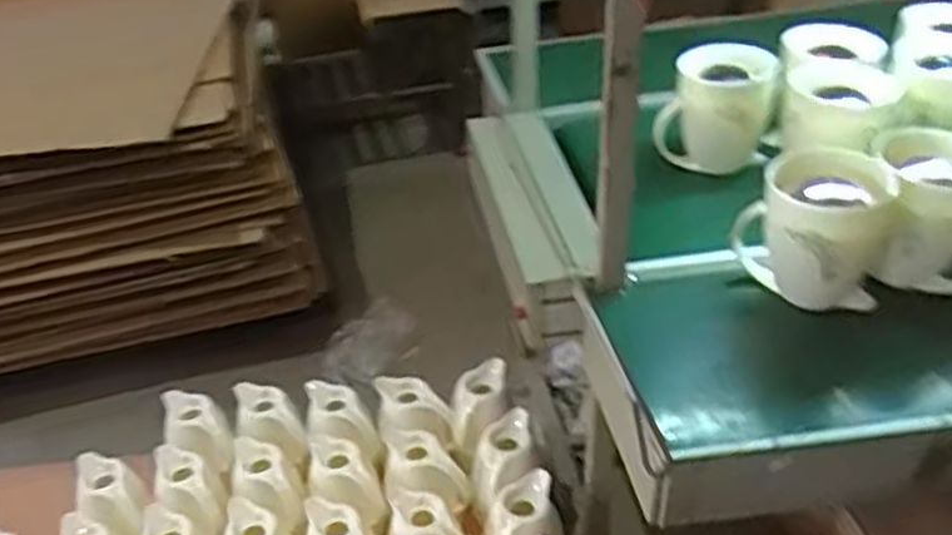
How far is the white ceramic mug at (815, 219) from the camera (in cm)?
122.9
